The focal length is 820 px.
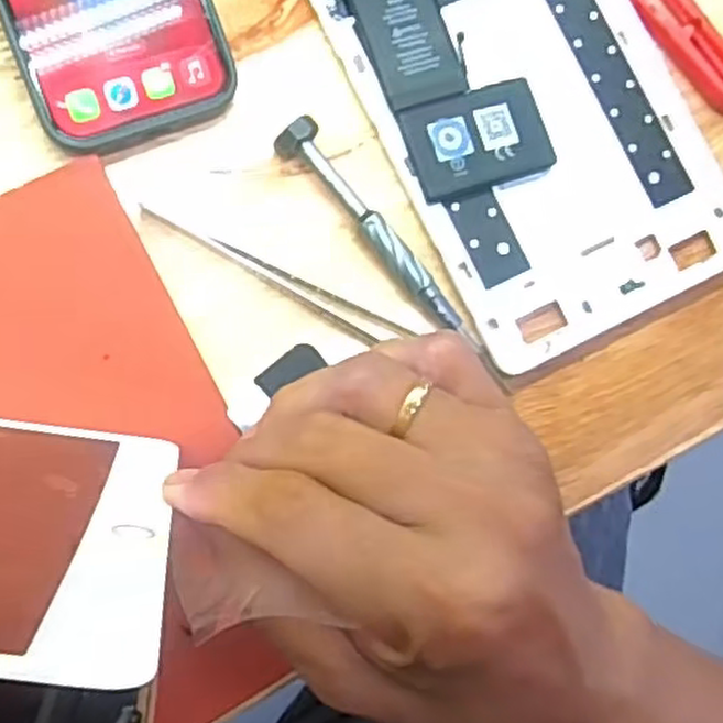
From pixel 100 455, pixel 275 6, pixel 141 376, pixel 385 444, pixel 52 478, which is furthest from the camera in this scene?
pixel 275 6

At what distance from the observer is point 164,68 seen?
29.2 cm

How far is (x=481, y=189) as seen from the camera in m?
0.32

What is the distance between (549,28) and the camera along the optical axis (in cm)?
33.7

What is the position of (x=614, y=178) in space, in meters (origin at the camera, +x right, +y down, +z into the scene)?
(0.100, -0.073, 0.337)

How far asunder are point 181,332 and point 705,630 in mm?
1030

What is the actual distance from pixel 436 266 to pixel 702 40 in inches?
5.81

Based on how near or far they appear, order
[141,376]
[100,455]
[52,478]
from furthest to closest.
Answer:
[141,376], [100,455], [52,478]

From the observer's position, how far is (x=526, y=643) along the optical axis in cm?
19.9

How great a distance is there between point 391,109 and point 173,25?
0.286ft

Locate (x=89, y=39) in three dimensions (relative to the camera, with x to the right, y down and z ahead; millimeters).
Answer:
(-97, -116, 283)

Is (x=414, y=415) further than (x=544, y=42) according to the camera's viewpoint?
No

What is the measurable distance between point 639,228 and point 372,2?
5.44 inches

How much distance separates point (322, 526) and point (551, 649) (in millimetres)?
67

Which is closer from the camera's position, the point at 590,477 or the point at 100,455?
the point at 100,455

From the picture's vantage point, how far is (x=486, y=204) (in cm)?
32.3

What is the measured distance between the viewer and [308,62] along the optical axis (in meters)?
0.32

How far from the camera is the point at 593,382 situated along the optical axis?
329 mm

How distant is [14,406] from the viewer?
270mm

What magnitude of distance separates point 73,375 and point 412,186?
0.15m

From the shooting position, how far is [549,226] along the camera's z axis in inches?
12.91

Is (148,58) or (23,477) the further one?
(148,58)

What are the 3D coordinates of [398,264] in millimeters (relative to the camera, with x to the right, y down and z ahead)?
(13, -36, 305)
